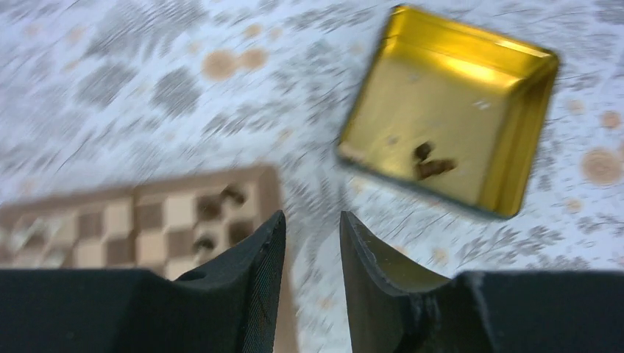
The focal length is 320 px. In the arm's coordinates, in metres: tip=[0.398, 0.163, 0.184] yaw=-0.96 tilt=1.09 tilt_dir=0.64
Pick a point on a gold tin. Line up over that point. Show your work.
Gold tin: at (455, 90)
Spot straight below the gripper: (325, 236)
Gap right in the image ≈ 0.143 m
Gap up in the image ≈ 0.156 m
Image right, in the arm's axes = (cos(yaw), sin(yaw)) = (cos(-0.96), sin(-0.96)) = (0.574, -0.819)
Image up, in the arm's axes = (-sin(yaw), cos(yaw)) = (0.819, 0.574)
Move = gap right × image right + gap up × image up = 0.143 × (0.574, -0.819) + 0.156 × (0.819, 0.574) = (0.210, -0.028) m
New position = tip + move = (0.398, 0.163) + (0.210, -0.028) = (0.608, 0.135) m
Length of the move = √(0.210² + (-0.028)²) = 0.212 m
Lined up before moving (within 0.02 m)? 0.212 ≥ 0.02, so no
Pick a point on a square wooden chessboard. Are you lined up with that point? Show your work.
Square wooden chessboard: at (161, 224)
Spot straight below the gripper: (325, 236)
Gap right in the image ≈ -0.160 m
Gap up in the image ≈ 0.010 m
Image right, in the arm's axes = (cos(yaw), sin(yaw)) = (cos(-0.96), sin(-0.96)) = (0.574, -0.819)
Image up, in the arm's axes = (-sin(yaw), cos(yaw)) = (0.819, 0.574)
Move = gap right × image right + gap up × image up = -0.160 × (0.574, -0.819) + 0.010 × (0.819, 0.574) = (-0.084, 0.137) m
New position = tip + move = (0.398, 0.163) + (-0.084, 0.137) = (0.314, 0.300) m
Length of the move = √((-0.084)² + 0.137²) = 0.161 m
Lined up (within 0.02 m)? 0.161 ≥ 0.02, so no
